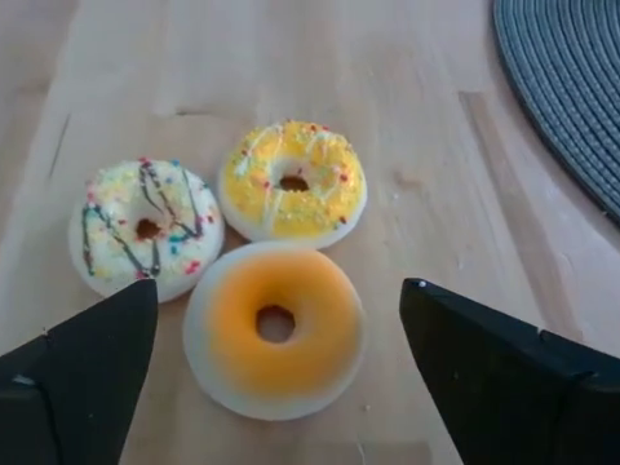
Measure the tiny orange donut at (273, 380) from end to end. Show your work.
Actual size ≈ 4.8 cm
Opposite edges: (184, 330), (364, 330)
Size in pixels = 364 - 184 = 180 px
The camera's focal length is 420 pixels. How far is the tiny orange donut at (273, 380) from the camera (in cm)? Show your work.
Depth = focal length × actual size / size in pixels = 420 × 4.8 / 180 = 11.2 cm
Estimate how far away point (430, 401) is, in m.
0.12
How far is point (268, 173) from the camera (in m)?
0.14
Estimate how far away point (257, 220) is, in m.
0.13
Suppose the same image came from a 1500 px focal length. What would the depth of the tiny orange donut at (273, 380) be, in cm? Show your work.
Depth = focal length × actual size / size in pixels = 1500 × 4.8 / 180 = 40.0 cm
